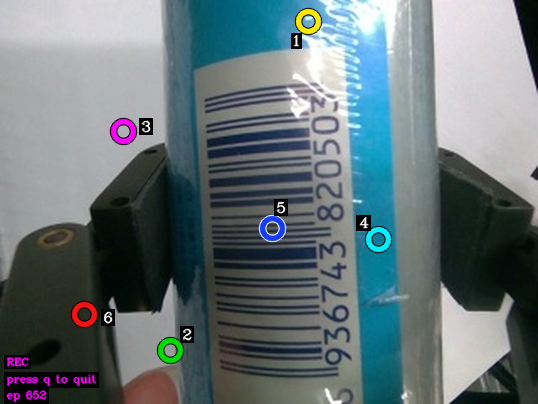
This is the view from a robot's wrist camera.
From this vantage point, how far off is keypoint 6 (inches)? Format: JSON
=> {"result_in": 2.3}
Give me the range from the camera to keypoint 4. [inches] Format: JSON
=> {"result_in": 2.7}
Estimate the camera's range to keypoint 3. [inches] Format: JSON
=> {"result_in": 8.2}
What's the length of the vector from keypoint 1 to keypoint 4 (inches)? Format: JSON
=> {"result_in": 1.7}
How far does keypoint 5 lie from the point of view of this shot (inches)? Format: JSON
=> {"result_in": 2.7}
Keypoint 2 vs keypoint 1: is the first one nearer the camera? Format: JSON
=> {"result": false}
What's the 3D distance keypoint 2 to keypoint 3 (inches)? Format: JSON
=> {"result_in": 5.0}
